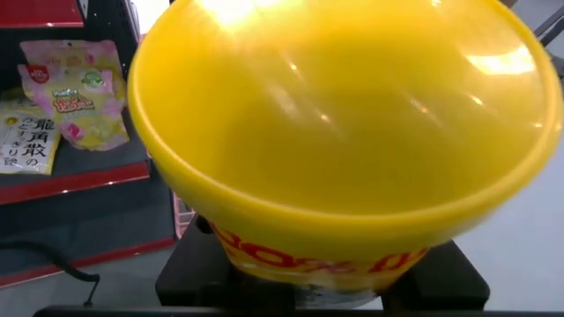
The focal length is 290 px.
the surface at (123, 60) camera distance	687 mm.
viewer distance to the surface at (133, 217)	1035 mm.
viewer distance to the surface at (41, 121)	701 mm.
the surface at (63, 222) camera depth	989 mm.
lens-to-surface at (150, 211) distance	1054 mm.
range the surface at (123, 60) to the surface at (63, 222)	660 mm.
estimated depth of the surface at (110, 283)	1016 mm.
